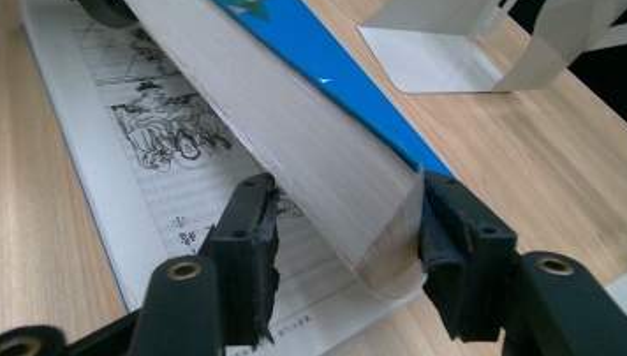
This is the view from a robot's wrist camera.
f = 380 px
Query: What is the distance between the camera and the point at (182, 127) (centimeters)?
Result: 21.1 centimetres
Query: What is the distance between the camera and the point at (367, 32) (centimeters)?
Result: 33.6 centimetres
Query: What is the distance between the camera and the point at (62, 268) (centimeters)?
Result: 15.2 centimetres
